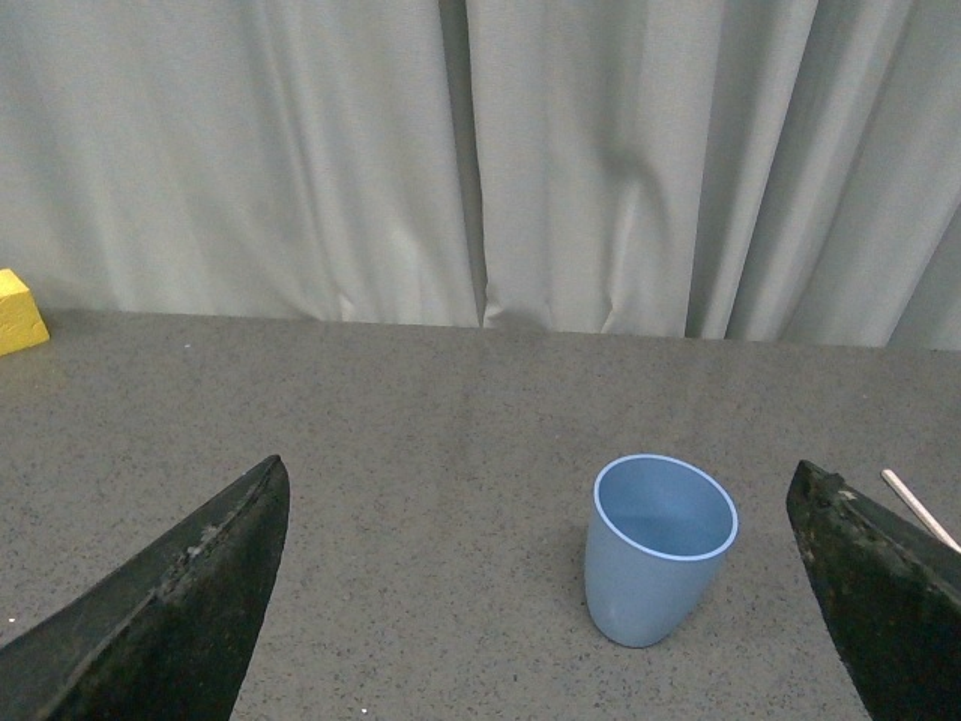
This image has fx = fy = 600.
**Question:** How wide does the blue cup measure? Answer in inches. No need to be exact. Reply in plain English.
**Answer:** Edge to edge, the blue cup spans 3 inches.

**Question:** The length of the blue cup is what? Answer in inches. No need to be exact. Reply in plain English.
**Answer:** The length of the blue cup is about 4 inches.

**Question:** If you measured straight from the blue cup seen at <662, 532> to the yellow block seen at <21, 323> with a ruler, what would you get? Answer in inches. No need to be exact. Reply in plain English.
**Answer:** As the crow flies, the blue cup seen at <662, 532> to the yellow block seen at <21, 323> is 25 inches.

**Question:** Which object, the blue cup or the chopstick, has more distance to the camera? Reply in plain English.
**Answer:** Ranking the blue cup and the chopstick by depth, the farther comes out as the chopstick.

